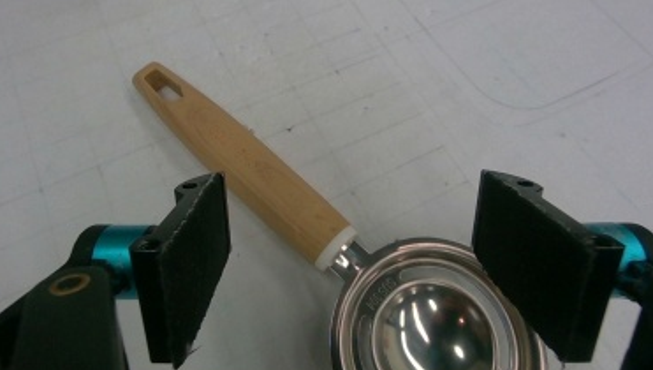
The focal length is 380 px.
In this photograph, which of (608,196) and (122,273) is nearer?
(122,273)

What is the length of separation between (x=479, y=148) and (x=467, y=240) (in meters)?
0.045

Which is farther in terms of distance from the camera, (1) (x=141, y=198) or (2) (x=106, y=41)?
(2) (x=106, y=41)

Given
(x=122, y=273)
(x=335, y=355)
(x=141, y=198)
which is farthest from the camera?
(x=141, y=198)

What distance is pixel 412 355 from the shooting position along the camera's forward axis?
0.131 m

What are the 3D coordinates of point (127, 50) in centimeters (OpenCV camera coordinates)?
(-10.0, -6.8, 18.7)

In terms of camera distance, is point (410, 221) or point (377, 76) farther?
point (377, 76)

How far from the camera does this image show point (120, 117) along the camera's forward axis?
172mm

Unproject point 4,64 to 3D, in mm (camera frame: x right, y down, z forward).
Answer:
(-158, -59, 179)

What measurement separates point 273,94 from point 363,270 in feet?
0.313

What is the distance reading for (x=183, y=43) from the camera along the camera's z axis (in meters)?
0.191

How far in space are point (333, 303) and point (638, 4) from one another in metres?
0.240

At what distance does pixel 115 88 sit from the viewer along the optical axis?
178 millimetres

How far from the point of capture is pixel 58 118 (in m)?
0.169

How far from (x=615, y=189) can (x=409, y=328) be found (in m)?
0.117

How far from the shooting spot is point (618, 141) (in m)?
0.184

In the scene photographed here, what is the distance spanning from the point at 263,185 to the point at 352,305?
0.054 metres

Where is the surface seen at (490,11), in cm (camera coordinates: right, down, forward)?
(9.0, -9.6, 21.3)

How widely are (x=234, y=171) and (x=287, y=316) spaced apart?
0.058m

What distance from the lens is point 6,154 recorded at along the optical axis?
0.161 metres

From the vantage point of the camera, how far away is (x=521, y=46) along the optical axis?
8.04 inches

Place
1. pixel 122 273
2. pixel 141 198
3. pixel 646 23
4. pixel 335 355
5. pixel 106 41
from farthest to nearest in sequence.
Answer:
pixel 646 23
pixel 106 41
pixel 141 198
pixel 335 355
pixel 122 273

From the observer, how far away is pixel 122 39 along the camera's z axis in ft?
0.623
